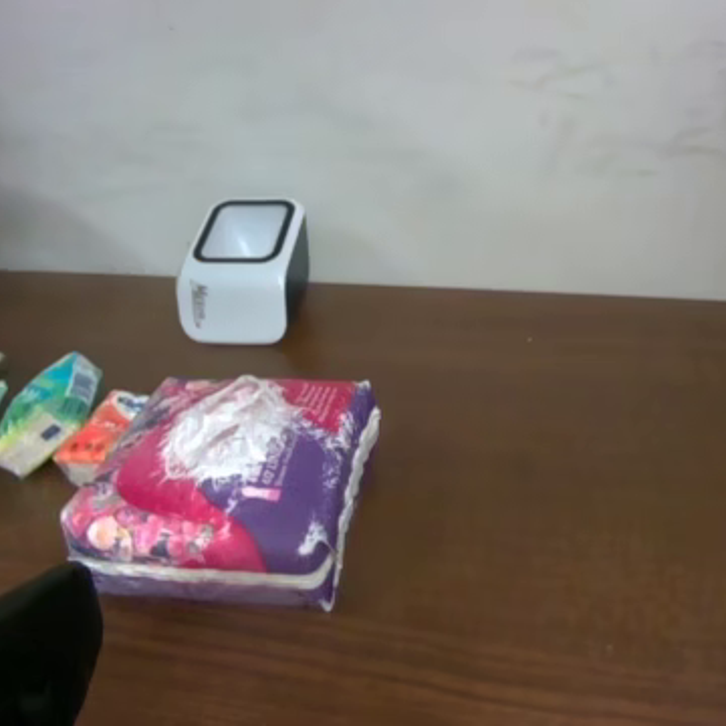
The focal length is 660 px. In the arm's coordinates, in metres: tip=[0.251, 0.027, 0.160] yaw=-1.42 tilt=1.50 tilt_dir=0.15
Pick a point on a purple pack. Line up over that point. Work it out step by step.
Purple pack: at (230, 491)
Going straight down, the gripper lands: below the picture
Gap right in the picture: about -0.088 m
Gap up in the picture: about 0.158 m
Picture right, in the arm's axes = (cos(yaw), sin(yaw)) = (cos(-1.42), sin(-1.42)) = (0.150, -0.989)
Picture up, in the arm's axes = (-sin(yaw), cos(yaw)) = (0.989, 0.150)
Move = gap right * picture right + gap up * picture up = -0.088 * (0.150, -0.989) + 0.158 * (0.989, 0.150) = (0.143, 0.111) m
Goal = tip + move = (0.251, 0.027) + (0.143, 0.111) = (0.394, 0.138) m
Length of the move = sqrt(0.143^2 + 0.111^2) = 0.181 m
Lined up to begin with (within 0.02 m)? 0.181 >= 0.02, so no
